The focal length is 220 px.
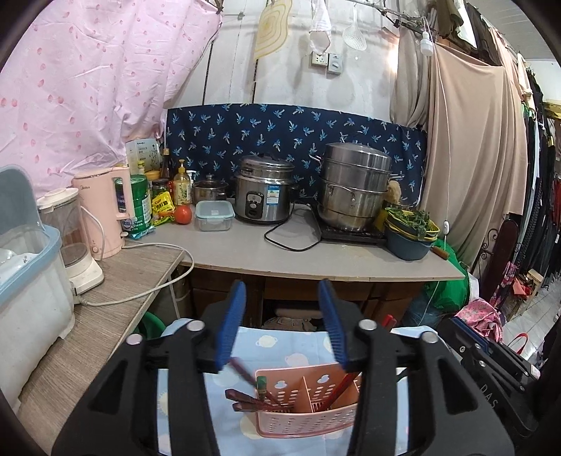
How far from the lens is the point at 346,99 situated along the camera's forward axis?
3.388 ft

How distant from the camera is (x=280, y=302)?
1100 mm

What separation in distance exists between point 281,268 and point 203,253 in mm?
247

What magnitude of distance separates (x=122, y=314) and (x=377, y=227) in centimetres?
91.6

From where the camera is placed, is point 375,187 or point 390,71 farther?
point 390,71

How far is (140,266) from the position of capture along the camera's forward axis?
0.477 metres

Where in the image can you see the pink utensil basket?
(308,417)

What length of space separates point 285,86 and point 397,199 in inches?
32.79

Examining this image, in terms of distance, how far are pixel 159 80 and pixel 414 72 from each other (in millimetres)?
1332

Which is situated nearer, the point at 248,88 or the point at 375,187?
the point at 375,187

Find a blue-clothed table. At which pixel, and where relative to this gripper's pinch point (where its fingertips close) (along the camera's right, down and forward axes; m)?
(280, 342), offset (-0.001, 0.210, 0.281)

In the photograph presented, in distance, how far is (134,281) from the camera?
1.383 ft

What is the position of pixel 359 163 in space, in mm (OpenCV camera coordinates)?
(278, -227, 705)

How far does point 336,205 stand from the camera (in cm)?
79.3

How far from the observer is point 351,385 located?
9.12 inches

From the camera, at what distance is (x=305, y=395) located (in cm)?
21.6

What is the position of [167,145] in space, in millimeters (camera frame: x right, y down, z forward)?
(-641, -460, 1028)

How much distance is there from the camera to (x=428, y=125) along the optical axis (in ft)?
2.870

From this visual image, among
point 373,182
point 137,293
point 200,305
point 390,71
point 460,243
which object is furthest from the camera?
point 460,243
